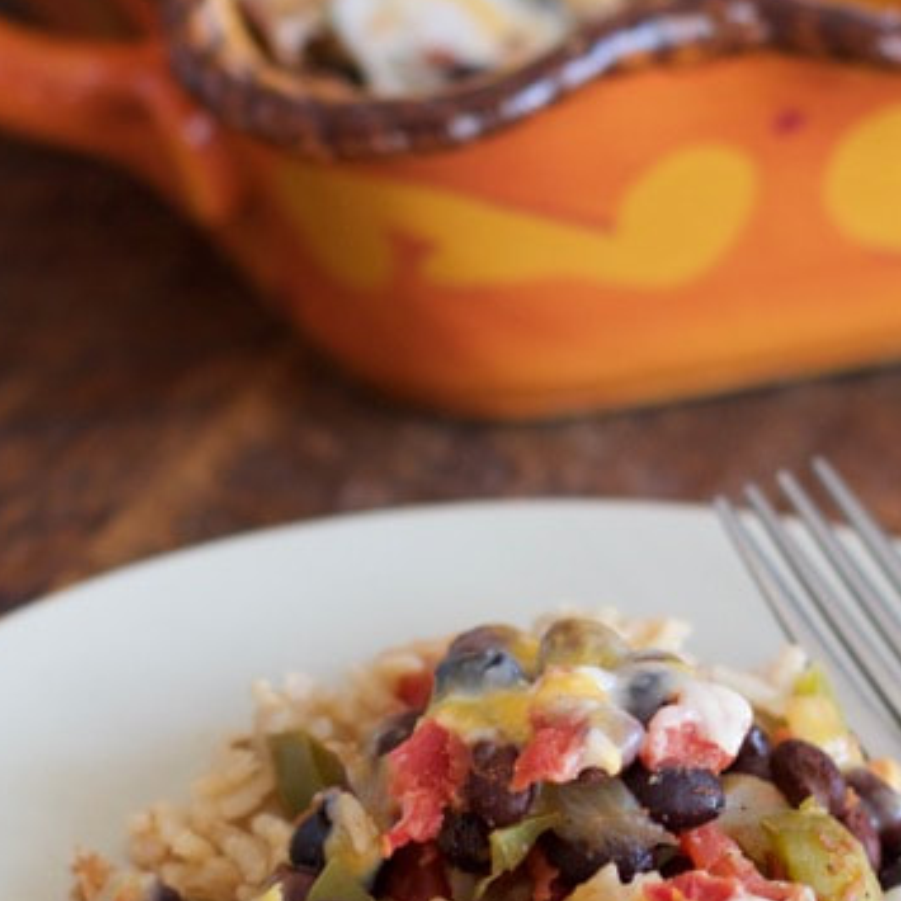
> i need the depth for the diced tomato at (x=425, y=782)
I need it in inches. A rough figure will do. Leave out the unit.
15
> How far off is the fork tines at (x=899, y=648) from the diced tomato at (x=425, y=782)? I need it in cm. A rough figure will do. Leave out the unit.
8
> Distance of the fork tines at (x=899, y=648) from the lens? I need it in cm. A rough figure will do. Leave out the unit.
44
